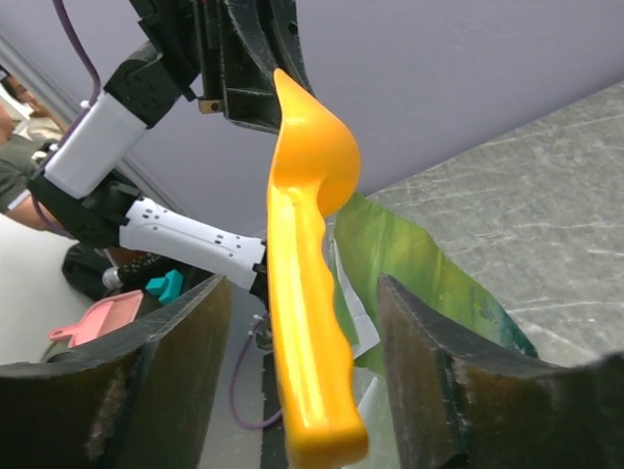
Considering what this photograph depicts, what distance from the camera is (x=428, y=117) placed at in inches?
30.17

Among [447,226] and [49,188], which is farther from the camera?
[447,226]

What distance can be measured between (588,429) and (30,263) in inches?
112.77

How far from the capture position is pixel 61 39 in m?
0.666

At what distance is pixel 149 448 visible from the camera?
0.080m

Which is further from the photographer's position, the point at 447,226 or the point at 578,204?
the point at 447,226

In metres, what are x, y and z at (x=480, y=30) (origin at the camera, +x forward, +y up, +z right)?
(0.672, 0.342, 0.283)

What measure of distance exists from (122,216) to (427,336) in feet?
1.774

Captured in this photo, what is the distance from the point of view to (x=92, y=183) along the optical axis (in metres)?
0.499

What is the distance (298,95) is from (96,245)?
0.468 metres

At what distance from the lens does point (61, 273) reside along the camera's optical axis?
2501 mm

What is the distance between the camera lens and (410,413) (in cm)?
9.3

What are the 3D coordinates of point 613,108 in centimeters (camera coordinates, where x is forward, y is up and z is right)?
(65.1, 20.7, 49.3)

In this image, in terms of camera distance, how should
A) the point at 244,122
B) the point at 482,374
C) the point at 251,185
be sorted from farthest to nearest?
the point at 251,185
the point at 244,122
the point at 482,374

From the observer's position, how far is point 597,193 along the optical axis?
55.9cm

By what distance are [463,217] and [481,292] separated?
12.86 inches

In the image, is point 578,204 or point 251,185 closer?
point 578,204

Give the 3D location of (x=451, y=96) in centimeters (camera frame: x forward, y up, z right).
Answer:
(74.2, 25.3, 25.7)

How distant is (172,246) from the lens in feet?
1.879

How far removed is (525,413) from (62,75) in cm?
85.0

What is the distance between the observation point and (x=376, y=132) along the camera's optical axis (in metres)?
0.785

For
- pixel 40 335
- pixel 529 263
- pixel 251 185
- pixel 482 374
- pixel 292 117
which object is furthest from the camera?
pixel 40 335

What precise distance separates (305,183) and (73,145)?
0.401m
